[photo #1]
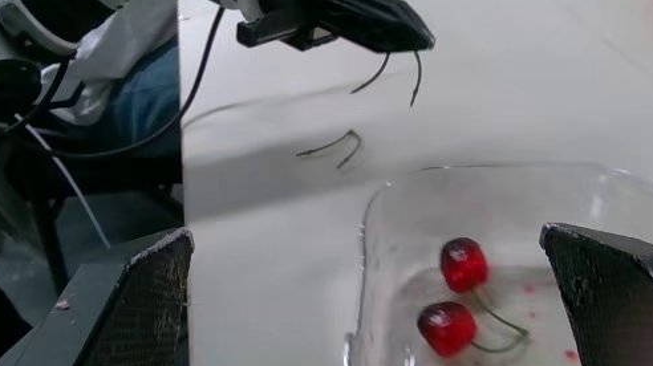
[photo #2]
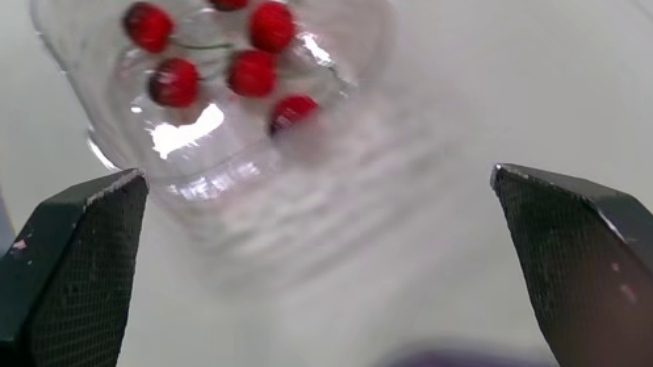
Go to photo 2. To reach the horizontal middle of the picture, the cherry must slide right.
